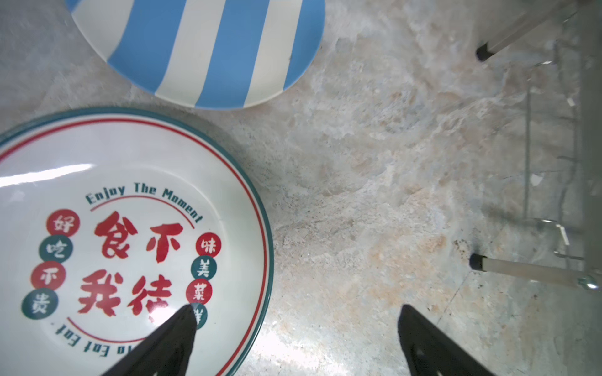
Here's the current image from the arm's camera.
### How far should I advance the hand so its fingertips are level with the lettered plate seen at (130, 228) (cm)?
7

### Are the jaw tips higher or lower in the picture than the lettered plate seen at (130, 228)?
lower

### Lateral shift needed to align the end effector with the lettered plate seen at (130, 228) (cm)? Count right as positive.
-12

